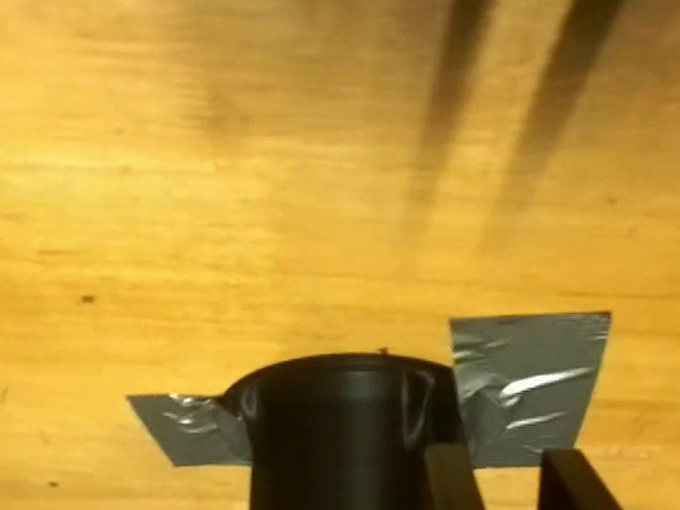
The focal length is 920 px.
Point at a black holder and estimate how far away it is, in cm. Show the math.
Location: (336, 454)
Opposite edges: (252, 473), (463, 432)
Size in the image = √((463 - 252)² + (473 - 432)²) = 215 px
True size ≈ 7.6 cm
Distance = focal length · true size / size in the image = 920 · 7.6 / 215 = 32.5 cm
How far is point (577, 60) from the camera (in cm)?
19.0
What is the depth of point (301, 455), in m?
0.303
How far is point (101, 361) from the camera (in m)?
0.312
